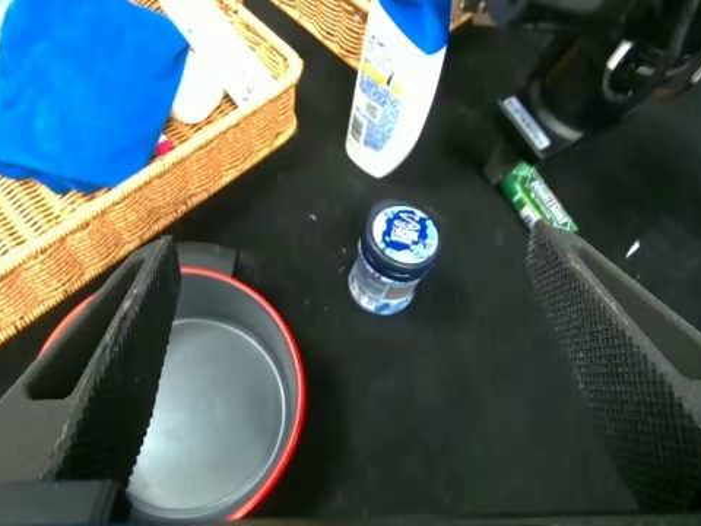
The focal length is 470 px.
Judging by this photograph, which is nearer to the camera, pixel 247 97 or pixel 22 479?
pixel 22 479

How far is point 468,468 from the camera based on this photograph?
1.010ft

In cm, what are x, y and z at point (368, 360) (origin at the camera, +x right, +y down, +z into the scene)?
(1.2, 6.7, 32.9)

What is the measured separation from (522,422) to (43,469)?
0.321m

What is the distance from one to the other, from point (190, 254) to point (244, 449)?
0.416ft

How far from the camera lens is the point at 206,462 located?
0.939 feet

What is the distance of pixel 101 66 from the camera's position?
33.7 centimetres

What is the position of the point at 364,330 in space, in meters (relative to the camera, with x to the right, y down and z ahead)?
(0.009, 0.048, 0.339)

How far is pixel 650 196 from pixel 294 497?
0.386 meters

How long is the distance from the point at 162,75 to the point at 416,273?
0.249m

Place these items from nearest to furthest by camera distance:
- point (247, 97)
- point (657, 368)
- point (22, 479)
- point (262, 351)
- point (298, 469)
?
1. point (22, 479)
2. point (657, 368)
3. point (298, 469)
4. point (262, 351)
5. point (247, 97)

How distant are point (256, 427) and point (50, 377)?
0.242m

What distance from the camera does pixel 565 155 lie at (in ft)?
1.438

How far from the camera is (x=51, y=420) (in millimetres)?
66

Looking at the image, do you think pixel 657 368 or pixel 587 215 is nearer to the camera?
pixel 657 368

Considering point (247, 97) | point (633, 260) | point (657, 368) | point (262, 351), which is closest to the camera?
point (657, 368)

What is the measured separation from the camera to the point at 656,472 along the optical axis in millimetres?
85

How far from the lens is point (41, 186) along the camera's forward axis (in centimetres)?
34.8

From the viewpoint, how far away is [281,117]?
0.375 meters

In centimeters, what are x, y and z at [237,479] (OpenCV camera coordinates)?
(-7.0, 13.3, 28.4)

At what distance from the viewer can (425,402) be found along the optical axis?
12.69 inches

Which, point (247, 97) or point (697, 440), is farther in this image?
point (247, 97)

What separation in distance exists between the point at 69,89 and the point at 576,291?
1.199 ft
